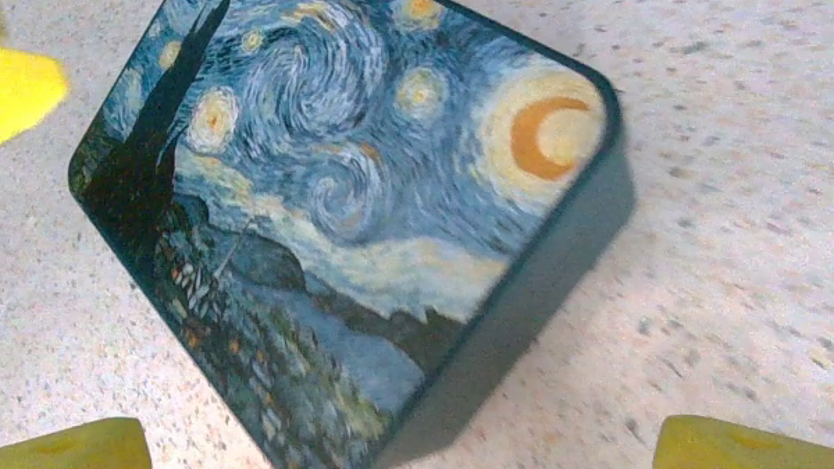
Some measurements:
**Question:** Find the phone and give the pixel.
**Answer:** I don't see any phone in this image.

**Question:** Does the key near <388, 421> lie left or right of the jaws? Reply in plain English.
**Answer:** I can't see the key here.

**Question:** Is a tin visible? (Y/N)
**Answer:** Y

